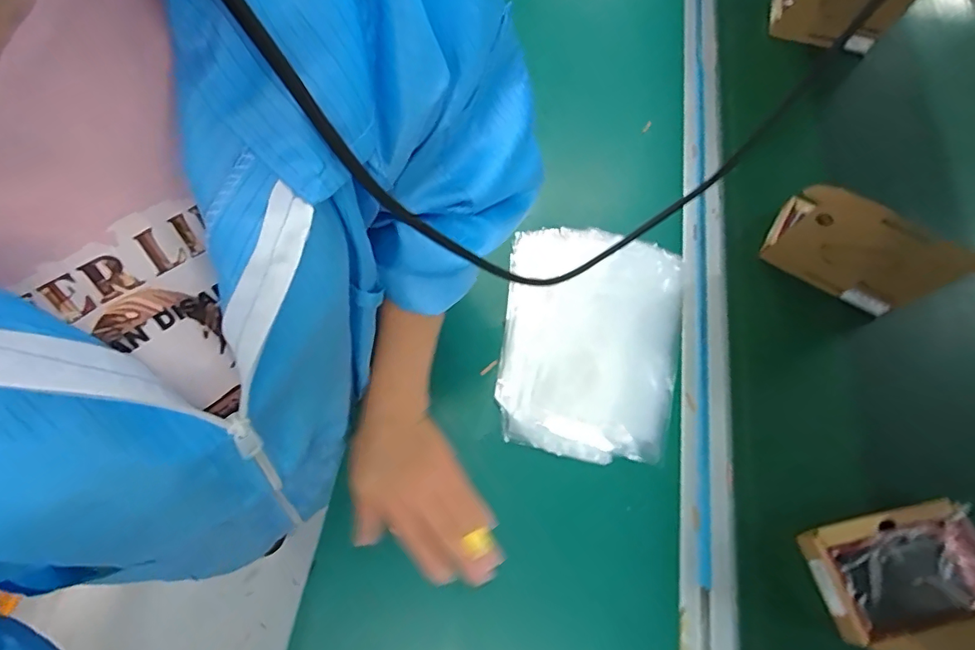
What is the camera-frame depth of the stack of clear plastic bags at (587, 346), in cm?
50.6
